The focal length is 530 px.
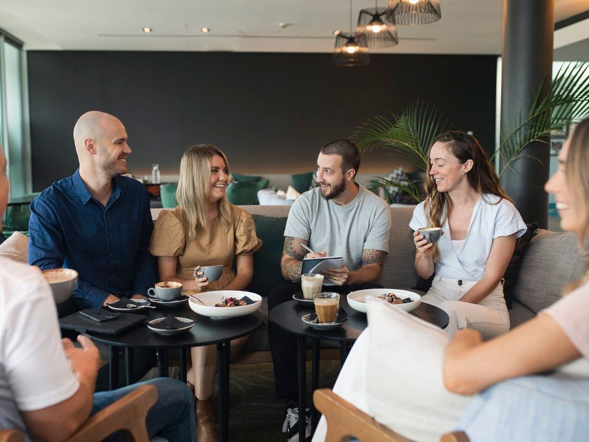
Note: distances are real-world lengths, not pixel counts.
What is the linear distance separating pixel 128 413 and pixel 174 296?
0.81m

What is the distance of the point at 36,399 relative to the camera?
1004 millimetres

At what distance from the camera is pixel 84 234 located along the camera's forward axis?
252 cm

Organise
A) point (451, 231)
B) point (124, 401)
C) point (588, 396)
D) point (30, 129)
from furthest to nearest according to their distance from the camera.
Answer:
point (30, 129)
point (451, 231)
point (124, 401)
point (588, 396)

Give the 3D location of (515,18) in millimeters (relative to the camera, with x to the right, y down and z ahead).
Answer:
(1638, -1505, 3959)

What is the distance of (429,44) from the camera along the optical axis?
8727 millimetres

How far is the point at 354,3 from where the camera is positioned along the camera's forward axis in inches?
261

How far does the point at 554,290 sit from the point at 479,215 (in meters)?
0.59

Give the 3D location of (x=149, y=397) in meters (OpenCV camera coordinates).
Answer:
(-0.36, 0.44, 1.32)

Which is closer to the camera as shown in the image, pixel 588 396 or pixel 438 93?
pixel 588 396

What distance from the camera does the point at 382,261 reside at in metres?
2.78

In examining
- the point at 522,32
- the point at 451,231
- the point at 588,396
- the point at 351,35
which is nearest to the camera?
the point at 588,396

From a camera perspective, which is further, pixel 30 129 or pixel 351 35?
pixel 30 129

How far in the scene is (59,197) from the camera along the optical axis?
2469 mm

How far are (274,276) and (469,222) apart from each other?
122 centimetres

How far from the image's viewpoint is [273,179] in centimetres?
910

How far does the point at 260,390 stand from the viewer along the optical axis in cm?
289

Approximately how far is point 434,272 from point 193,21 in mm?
5899

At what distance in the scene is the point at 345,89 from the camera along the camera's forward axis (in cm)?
941

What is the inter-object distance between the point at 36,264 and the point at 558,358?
2151 mm

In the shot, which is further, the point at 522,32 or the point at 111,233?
the point at 522,32

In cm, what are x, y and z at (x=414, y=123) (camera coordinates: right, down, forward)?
(89, -72, 396)

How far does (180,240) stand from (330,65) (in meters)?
7.34
